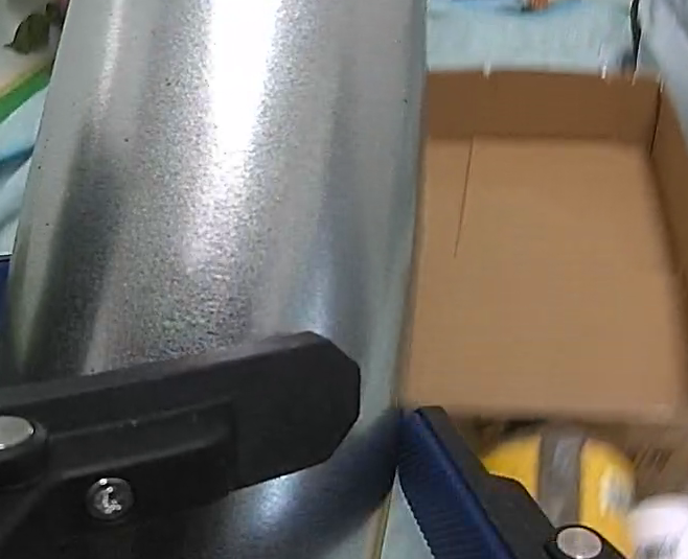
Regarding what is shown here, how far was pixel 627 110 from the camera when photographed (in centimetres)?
50.8

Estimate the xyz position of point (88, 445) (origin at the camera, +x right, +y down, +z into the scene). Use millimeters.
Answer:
(-26, 18, 61)

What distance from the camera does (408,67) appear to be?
0.121 metres

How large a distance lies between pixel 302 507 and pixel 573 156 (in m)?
0.504

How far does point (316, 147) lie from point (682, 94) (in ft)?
1.814

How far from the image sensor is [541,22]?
834 millimetres

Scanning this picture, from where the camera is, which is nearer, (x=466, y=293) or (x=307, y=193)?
(x=307, y=193)

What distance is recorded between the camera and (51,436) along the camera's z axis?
59mm

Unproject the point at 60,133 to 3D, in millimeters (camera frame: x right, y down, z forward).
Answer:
(-51, -27, 106)

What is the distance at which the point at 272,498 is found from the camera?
96mm

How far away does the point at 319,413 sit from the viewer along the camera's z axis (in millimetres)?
86

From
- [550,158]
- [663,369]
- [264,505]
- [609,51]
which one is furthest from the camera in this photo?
[609,51]

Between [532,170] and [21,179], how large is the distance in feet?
1.630

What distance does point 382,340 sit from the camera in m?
0.111

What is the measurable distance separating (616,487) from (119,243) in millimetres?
233

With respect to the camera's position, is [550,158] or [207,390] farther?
[550,158]

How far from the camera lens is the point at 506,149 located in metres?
0.555

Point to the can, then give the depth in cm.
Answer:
(232, 185), 9.9 cm
